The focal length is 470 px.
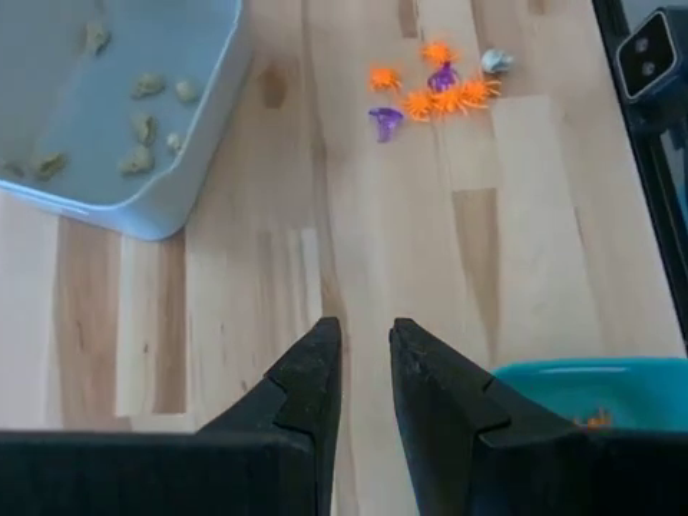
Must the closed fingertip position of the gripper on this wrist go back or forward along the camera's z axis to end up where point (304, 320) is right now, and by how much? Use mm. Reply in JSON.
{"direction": "forward", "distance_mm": 188}

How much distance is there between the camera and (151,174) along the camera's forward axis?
12.52 inches

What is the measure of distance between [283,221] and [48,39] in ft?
0.677

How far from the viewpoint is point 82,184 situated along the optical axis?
1.036 ft

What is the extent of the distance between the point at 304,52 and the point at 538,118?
0.178m

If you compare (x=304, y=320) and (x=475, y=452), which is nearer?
(x=475, y=452)

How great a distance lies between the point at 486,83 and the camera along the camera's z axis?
0.344m

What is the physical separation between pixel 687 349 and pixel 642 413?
62mm

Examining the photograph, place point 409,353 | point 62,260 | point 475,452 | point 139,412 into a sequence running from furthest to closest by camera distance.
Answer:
point 62,260, point 139,412, point 409,353, point 475,452

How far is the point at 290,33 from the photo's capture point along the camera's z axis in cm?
35.4

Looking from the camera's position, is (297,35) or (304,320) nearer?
(304,320)

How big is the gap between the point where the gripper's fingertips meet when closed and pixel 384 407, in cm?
19.0

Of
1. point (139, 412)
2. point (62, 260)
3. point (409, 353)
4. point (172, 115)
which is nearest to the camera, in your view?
point (409, 353)

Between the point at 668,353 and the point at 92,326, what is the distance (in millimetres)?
369

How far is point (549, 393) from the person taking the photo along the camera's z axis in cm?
28.0

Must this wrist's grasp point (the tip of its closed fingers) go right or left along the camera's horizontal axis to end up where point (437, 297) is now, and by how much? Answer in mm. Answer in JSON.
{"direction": "right", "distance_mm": 54}

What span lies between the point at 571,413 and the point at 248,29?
320 millimetres

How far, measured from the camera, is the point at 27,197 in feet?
0.841

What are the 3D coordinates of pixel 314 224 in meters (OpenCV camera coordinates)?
(-0.020, -0.023, 0.314)

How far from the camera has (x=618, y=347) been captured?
11.78 inches

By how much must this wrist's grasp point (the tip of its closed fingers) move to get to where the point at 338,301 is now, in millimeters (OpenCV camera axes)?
(-10, 8, 192)

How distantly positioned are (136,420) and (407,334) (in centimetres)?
24.5

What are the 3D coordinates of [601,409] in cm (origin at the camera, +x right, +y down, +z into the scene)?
(15.3, 9.0, 28.1)

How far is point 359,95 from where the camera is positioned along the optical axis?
1.118 ft

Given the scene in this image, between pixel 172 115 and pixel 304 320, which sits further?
pixel 172 115

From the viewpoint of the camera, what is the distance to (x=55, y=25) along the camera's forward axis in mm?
314

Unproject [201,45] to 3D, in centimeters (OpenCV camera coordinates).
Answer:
(-10.8, -16.1, 34.6)
